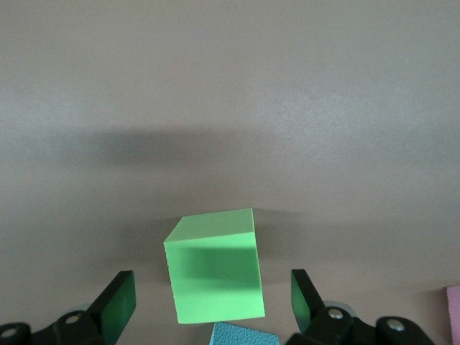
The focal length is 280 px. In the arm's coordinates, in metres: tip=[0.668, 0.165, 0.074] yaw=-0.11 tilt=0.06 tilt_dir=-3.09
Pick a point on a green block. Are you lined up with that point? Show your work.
Green block: at (211, 248)
Going straight down, the gripper lands at: (216, 263)
Error right in the image ≈ -0.003 m
Error up in the image ≈ 0.011 m
Image right, in the arm's axes = (cos(yaw), sin(yaw)) = (cos(-0.11), sin(-0.11)) = (0.994, -0.110)
Image up, in the arm's axes = (-sin(yaw), cos(yaw)) = (0.110, 0.994)
Move = error right · image right + error up · image up = -0.003 · (0.994, -0.110) + 0.011 · (0.110, 0.994) = (-0.002, 0.011) m
New position = tip + move = (0.668, 0.165) + (-0.002, 0.011) = (0.666, 0.176) m
Length of the move = √((-0.002)² + 0.011²) = 0.011 m
Lined up (within 0.02 m)? 0.011 < 0.02, so yes
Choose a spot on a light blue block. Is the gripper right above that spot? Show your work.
Light blue block: at (226, 333)
Going straight down, the gripper lands at: (216, 263)
Error right in the image ≈ 0.002 m
Error up in the image ≈ -0.087 m
Image right, in the arm's axes = (cos(yaw), sin(yaw)) = (cos(-0.11), sin(-0.11)) = (0.994, -0.110)
Image up, in the arm's axes = (-sin(yaw), cos(yaw)) = (0.110, 0.994)
Move = error right · image right + error up · image up = 0.002 · (0.994, -0.110) + (-0.087) · (0.110, 0.994) = (-0.008, -0.087) m
New position = tip + move = (0.668, 0.165) + (-0.008, -0.087) = (0.660, 0.078) m
Length of the move = √((-0.008)² + (-0.087)²) = 0.087 m
Lined up (within 0.02 m)? 0.087 ≥ 0.02, so no
